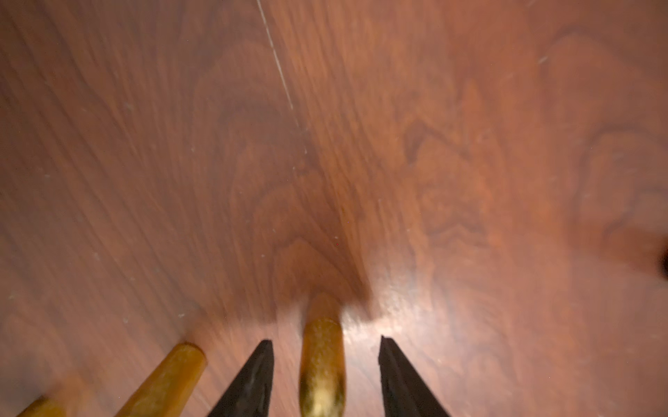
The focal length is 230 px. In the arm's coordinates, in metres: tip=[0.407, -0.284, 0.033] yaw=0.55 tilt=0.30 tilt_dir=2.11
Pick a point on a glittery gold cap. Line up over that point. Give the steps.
Glittery gold cap: at (321, 364)
Where the gripper would land: (329, 347)
Offset right in the image ~ -0.002 m
Offset up in the image ~ -0.001 m
Image right, in the arm's axes = (cos(yaw), sin(yaw)) = (cos(0.55), sin(0.55)) = (0.853, 0.523)
Image up, in the arm's axes = (-sin(yaw), cos(yaw)) = (-0.523, 0.853)
Move = offset right * image right + offset up * image up = -0.002 * (0.853, 0.523) + (-0.001) * (-0.523, 0.853) = (-0.001, -0.002) m
New position = tip + move = (0.407, -0.284) + (-0.001, -0.002) = (0.406, -0.286) m
Length of the move = sqrt((-0.001)**2 + (-0.002)**2) = 0.002 m
Lined up to begin with (within 0.02 m)? 0.002 < 0.02, so yes
